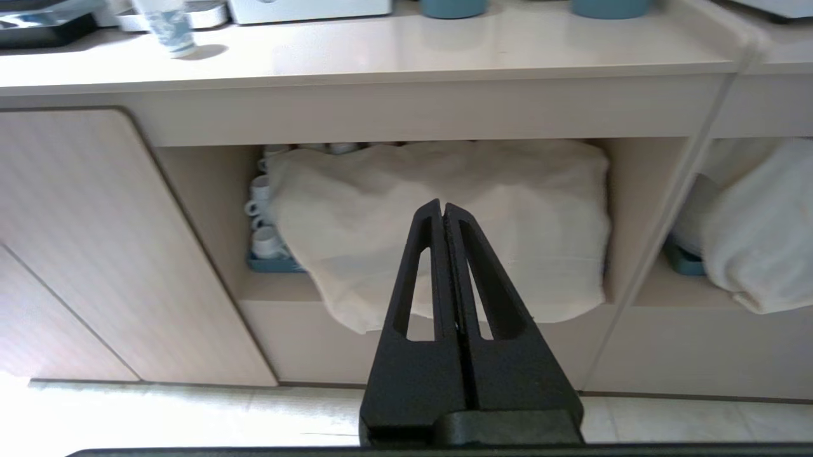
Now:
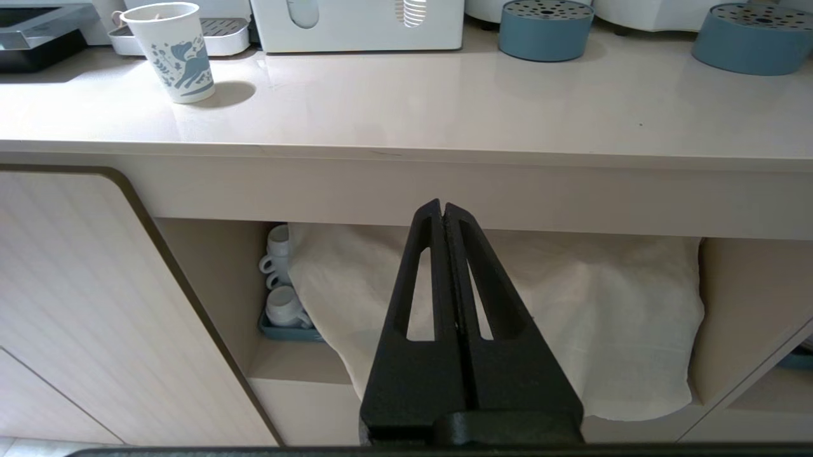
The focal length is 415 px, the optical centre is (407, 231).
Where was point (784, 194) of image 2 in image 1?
[608, 98]
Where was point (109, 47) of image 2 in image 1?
[116, 27]
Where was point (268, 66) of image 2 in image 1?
[240, 34]
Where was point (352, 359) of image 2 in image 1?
[325, 283]
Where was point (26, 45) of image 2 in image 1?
[55, 22]
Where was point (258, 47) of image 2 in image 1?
[232, 21]
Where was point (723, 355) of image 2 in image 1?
[624, 258]
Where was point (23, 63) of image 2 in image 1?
[52, 38]
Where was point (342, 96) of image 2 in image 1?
[293, 48]
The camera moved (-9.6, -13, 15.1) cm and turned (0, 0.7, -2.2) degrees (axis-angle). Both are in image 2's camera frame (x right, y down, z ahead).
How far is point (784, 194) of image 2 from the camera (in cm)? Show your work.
Same point in image 1: (608, 98)
Lens distortion: small
Without the rotation = (608, 98) rotated by (0, -0.7, 2.2) degrees = (607, 106)
Shift in x = 607 - 784 = -177 px
Pixels from centre = 607 - 407 = 200 px
Depth = (focal length * move right - pixels from centre * move ahead) / shift = (415 * (-9.6) - 200 * 15.1) / (-177) = (-3984 - 3020) / (-177) = -7004 / (-177) = 39.6 cm
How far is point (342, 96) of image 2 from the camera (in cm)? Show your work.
Same point in image 1: (293, 48)
Lens distortion: small
Without the rotation = (293, 48) rotated by (0, -0.7, 2.2) degrees = (295, 43)
Shift in y = 43 - 96 = -53 px
Pixels from centre = 43 - 231 = -188 px
Depth = (focal length * move down - pixels from centre * move ahead) / shift = (415 * (-13) - (-188) * 15.1) / (-53) = (-5395 - (-2838.8)) / (-53) = -2556.2 / (-53) = 48.2 cm
